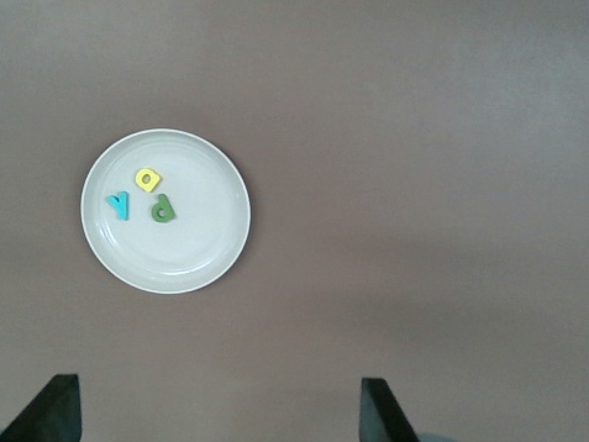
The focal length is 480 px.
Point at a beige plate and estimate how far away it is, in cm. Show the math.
Location: (193, 243)
Edge pixels: (80, 211), (250, 211)
Apparent span = 250 - 80 = 170 px
Physical span: about 20.0 cm
Distance = focal length * physical span / apparent span = 480 * 20.0 / 170 = 56.5 cm
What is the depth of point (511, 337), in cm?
62.4
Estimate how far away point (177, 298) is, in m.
0.611
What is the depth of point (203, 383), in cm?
63.7
